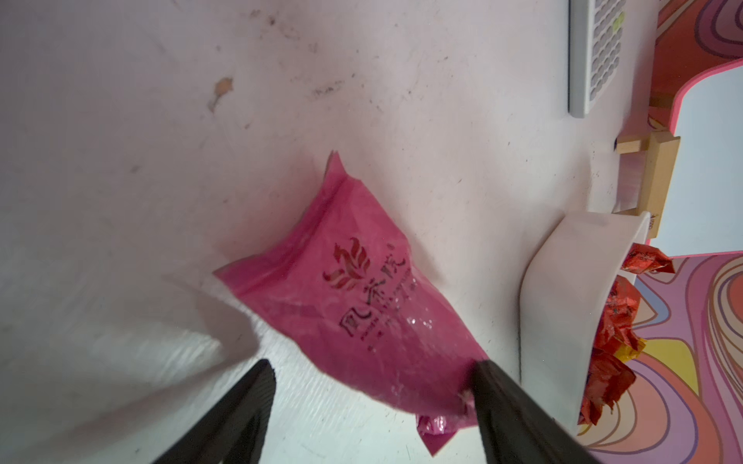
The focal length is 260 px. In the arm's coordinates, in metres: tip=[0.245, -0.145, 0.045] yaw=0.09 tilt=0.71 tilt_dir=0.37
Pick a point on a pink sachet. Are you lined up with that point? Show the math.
Pink sachet: pixel (336, 287)
Going straight down, the gripper lands at: (372, 375)
Offset right in the picture: about -0.009 m
Offset up in the picture: about 0.034 m
Picture right, in the arm's axes = (cos(yaw), sin(yaw)) = (cos(0.09), sin(0.09)) = (0.996, 0.090)
Picture up, in the arm's axes = (-sin(yaw), cos(yaw)) = (-0.090, 0.996)
Move = offset right * picture right + offset up * picture up = -0.009 * (0.996, 0.090) + 0.034 * (-0.090, 0.996) = (-0.012, 0.033) m
New position = tip + move = (0.245, -0.145) + (-0.012, 0.033) = (0.233, -0.112) m
Length of the move = sqrt((-0.012)^2 + 0.033^2) = 0.035 m
Lined up (within 0.02 m)? 0.035 >= 0.02, so no
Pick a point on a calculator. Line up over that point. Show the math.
Calculator: pixel (597, 16)
Going straight down, the gripper lands at: (372, 375)
Offset right in the picture: about 0.225 m
Offset up in the picture: about 0.162 m
Picture right, in the arm's axes = (cos(yaw), sin(yaw)) = (cos(0.09), sin(0.09)) = (0.996, 0.090)
Picture up, in the arm's axes = (-sin(yaw), cos(yaw)) = (-0.090, 0.996)
Move = offset right * picture right + offset up * picture up = 0.225 * (0.996, 0.090) + 0.162 * (-0.090, 0.996) = (0.210, 0.182) m
New position = tip + move = (0.245, -0.145) + (0.210, 0.182) = (0.455, 0.037) m
Length of the move = sqrt(0.210^2 + 0.182^2) = 0.278 m
Lined up already (within 0.02 m)? 0.278 >= 0.02, so no
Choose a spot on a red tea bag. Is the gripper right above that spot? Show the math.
Red tea bag: pixel (646, 258)
Going straight down, the gripper lands at: (372, 375)
Offset right in the picture: about 0.303 m
Offset up in the picture: about -0.022 m, after correcting for the viewing angle (in raw pixels, the point is above the landing spot)
Picture right, in the arm's axes = (cos(yaw), sin(yaw)) = (cos(0.09), sin(0.09)) = (0.996, 0.090)
Picture up, in the arm's axes = (-sin(yaw), cos(yaw)) = (-0.090, 0.996)
Move = offset right * picture right + offset up * picture up = 0.303 * (0.996, 0.090) + (-0.022) * (-0.090, 0.996) = (0.304, 0.005) m
New position = tip + move = (0.245, -0.145) + (0.304, 0.005) = (0.549, -0.140) m
Length of the move = sqrt(0.304^2 + 0.005^2) = 0.304 m
Lined up (within 0.02 m)? 0.304 >= 0.02, so no
